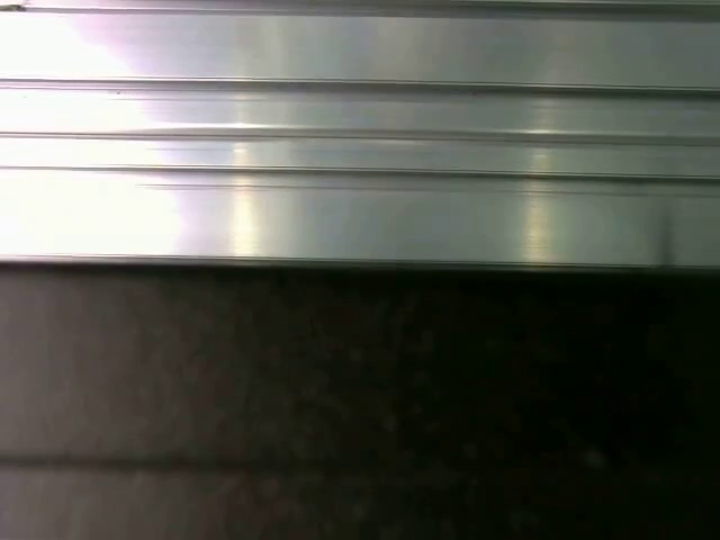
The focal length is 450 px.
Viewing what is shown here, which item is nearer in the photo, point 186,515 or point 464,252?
point 186,515

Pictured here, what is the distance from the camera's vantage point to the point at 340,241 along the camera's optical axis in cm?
20.5

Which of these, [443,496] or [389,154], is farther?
[389,154]

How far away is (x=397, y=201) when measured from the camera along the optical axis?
0.20 metres

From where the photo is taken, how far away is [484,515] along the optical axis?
0.515 feet

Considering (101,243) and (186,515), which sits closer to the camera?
(186,515)

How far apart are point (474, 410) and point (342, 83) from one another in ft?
0.49

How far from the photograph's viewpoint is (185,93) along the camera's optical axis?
20.1cm

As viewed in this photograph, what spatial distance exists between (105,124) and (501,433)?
8.39 inches

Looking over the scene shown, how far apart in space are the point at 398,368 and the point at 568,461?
0.07 m

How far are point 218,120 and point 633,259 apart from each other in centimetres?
19.8

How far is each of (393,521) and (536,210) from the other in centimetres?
14.3

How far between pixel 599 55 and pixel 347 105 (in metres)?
0.12

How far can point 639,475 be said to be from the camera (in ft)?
0.52

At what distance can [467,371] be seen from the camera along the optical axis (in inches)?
6.30

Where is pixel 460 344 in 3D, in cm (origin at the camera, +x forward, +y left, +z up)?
(16.0, -3.7, -2.4)

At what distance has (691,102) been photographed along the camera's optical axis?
0.20m

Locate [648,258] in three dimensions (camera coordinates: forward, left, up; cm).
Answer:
(20.0, -13.1, 0.8)

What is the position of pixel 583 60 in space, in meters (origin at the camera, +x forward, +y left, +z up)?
(0.197, -0.101, 0.097)

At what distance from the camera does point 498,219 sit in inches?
8.02

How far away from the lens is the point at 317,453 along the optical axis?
0.519 ft
